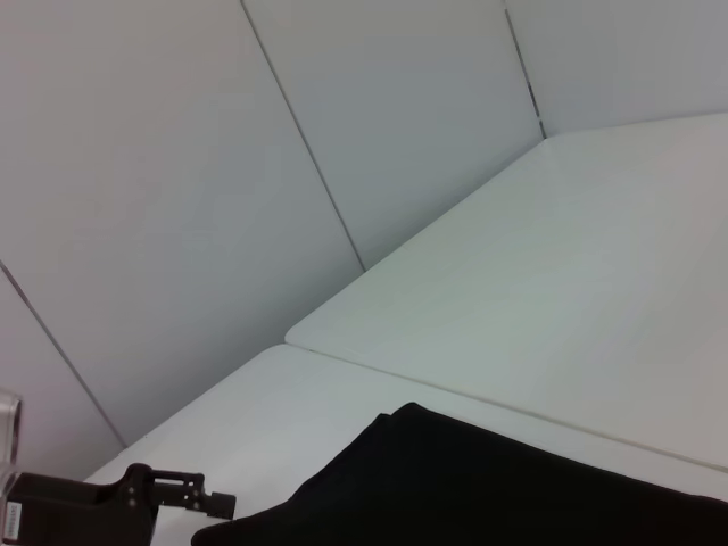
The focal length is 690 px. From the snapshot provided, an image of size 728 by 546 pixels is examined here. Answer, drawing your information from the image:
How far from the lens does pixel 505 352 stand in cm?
62.0

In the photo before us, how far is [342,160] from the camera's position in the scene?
0.93m

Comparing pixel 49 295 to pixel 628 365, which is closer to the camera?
pixel 628 365

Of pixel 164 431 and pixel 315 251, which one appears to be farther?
pixel 315 251

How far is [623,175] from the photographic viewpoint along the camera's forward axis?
86.7 cm

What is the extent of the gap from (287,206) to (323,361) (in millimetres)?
245

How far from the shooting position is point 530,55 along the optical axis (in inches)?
41.16

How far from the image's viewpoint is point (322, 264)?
94.4 cm

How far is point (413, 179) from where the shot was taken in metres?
1.00

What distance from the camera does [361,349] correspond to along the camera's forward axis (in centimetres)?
73.7

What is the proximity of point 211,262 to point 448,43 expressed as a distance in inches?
18.20

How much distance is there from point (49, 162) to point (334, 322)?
0.36 m

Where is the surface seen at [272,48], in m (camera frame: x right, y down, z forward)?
(-0.121, -0.280, 0.855)

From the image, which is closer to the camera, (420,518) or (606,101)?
(420,518)

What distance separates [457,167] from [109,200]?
0.50 meters

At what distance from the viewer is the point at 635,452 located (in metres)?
0.45

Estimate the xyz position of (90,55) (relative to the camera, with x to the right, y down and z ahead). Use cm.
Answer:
(-30.2, -23.8, 75.1)

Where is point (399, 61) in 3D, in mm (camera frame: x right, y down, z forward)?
(40, -295, 955)

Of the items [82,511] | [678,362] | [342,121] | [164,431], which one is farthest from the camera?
[342,121]

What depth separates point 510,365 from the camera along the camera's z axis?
0.60m

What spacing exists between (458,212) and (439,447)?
0.52 metres

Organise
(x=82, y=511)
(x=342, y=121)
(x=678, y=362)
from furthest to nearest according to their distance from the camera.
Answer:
(x=342, y=121) → (x=678, y=362) → (x=82, y=511)

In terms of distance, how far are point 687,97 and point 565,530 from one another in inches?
27.82
